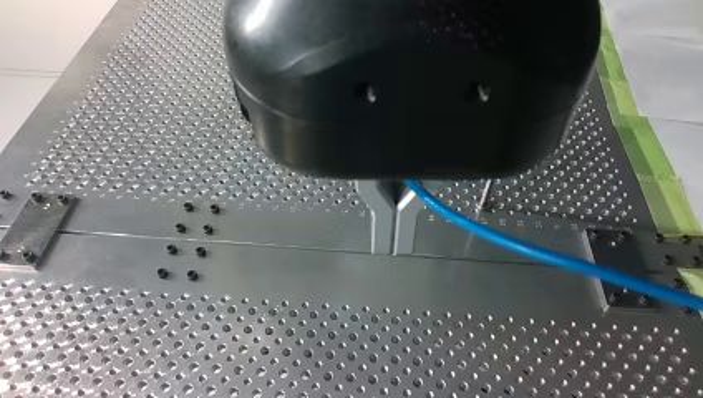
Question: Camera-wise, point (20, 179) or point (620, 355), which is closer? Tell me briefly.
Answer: Point (620, 355) is the nearer one.

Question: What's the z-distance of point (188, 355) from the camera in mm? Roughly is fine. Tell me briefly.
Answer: I'd estimate 463mm.

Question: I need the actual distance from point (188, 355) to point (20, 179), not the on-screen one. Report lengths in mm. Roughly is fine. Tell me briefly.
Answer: I'd say 325mm.

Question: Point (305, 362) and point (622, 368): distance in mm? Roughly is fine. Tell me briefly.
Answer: Estimated: 289mm.

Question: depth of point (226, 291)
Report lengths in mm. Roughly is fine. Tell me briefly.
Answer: That's 505mm.

